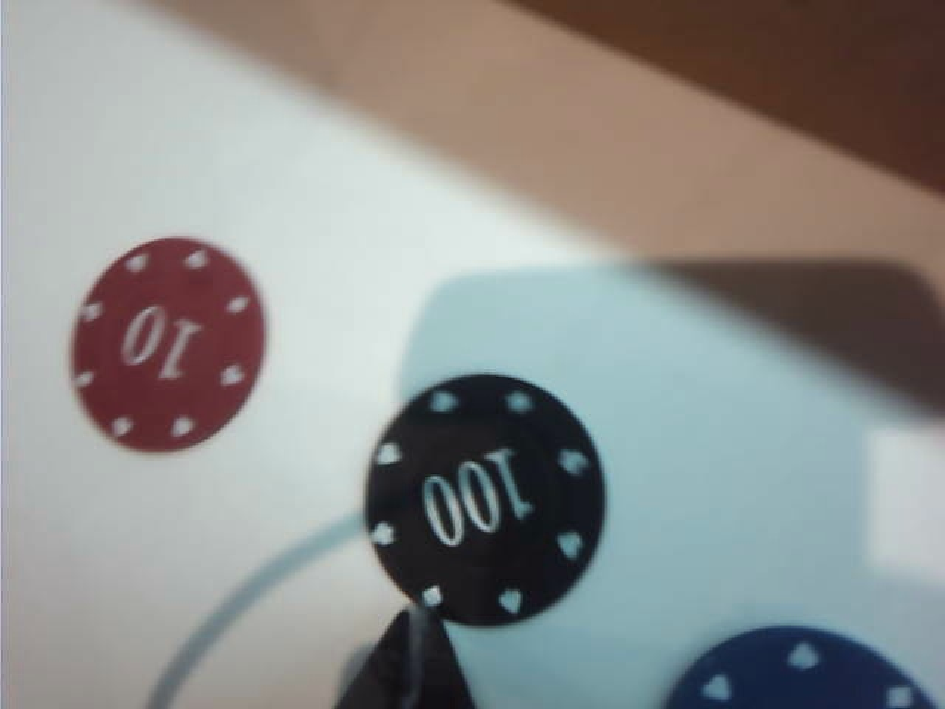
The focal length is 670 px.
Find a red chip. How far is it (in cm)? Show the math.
Pixel: (169, 338)
Edge pixels: (168, 238), (168, 449)
Size in pixels = 449 − 238 = 211 px
Real size ≈ 3.9 cm
Depth = focal length × real size / size in pixels = 670 × 3.9 / 211 = 12.4 cm
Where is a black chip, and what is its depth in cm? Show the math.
Pixel: (488, 480)
Edge pixels: (485, 375), (485, 624)
Size in pixels = 624 − 375 = 249 px
Real size ≈ 3.8 cm
Depth = focal length × real size / size in pixels = 670 × 3.8 / 249 = 10.2 cm
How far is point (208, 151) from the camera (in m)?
0.126
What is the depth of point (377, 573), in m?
0.109
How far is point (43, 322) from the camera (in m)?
0.130
